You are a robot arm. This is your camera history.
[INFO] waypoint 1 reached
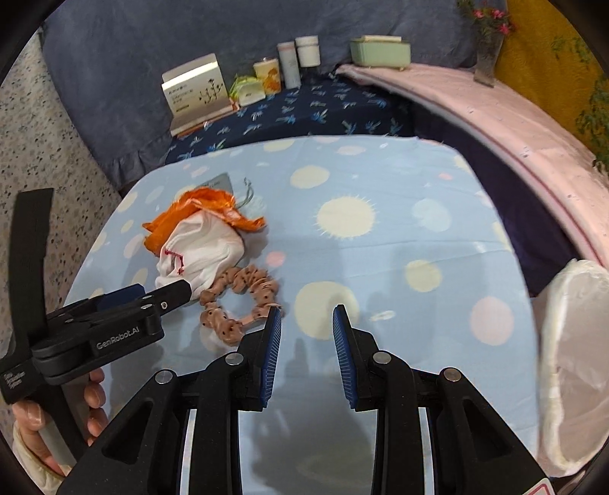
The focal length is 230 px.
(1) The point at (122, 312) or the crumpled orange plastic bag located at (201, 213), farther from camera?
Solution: The crumpled orange plastic bag located at (201, 213).
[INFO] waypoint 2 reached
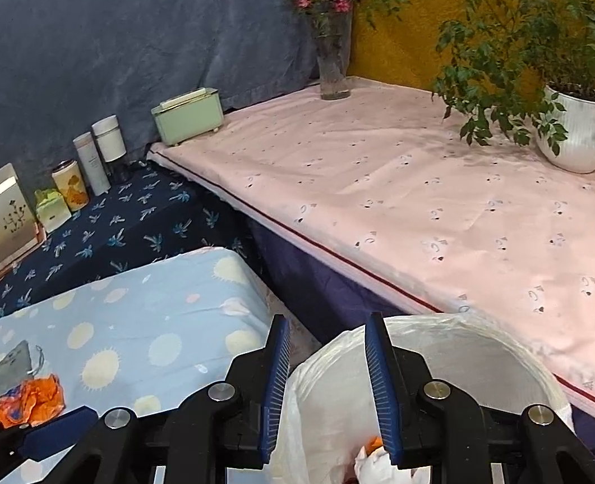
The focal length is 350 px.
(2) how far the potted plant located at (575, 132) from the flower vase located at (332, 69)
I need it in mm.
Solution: Around 754 mm.
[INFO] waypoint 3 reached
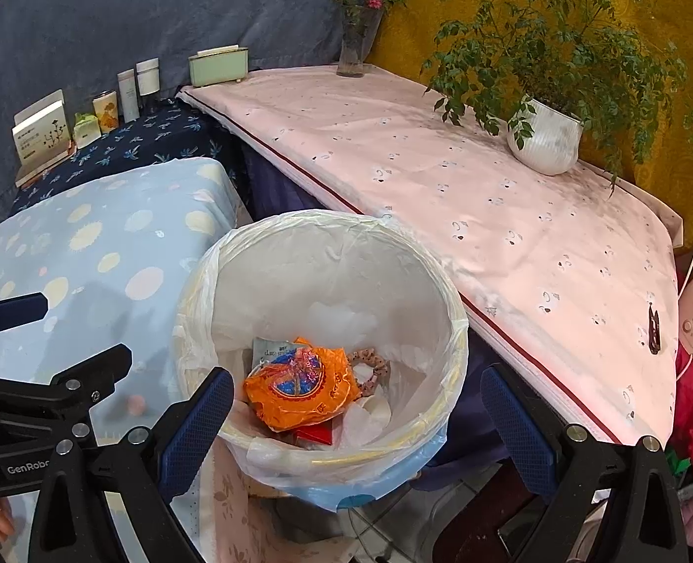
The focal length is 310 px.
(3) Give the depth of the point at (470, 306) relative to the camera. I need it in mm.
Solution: Around 258 mm.
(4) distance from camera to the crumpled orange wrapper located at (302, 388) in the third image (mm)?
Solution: Around 312 mm.
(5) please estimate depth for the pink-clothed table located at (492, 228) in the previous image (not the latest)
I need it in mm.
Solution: Around 376 mm.
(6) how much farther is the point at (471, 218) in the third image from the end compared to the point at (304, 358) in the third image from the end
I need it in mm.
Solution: Around 50 mm.
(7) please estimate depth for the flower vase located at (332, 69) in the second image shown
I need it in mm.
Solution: Around 971 mm.
